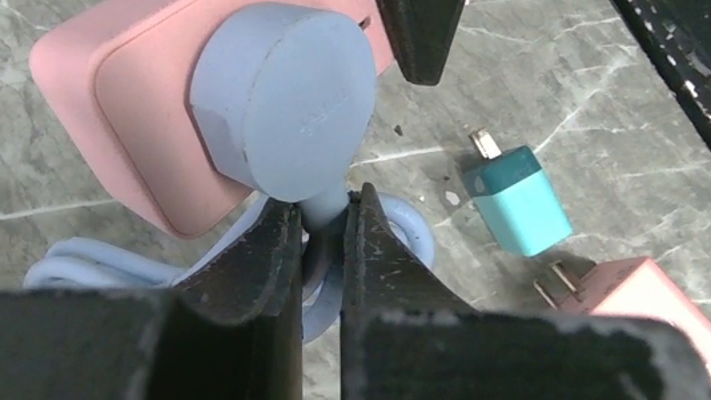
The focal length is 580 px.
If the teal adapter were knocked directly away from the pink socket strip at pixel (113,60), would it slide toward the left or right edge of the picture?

right

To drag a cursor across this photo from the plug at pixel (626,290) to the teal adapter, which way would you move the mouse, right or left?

left

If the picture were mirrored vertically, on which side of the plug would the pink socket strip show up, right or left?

left

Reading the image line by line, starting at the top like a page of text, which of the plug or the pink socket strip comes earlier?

the pink socket strip

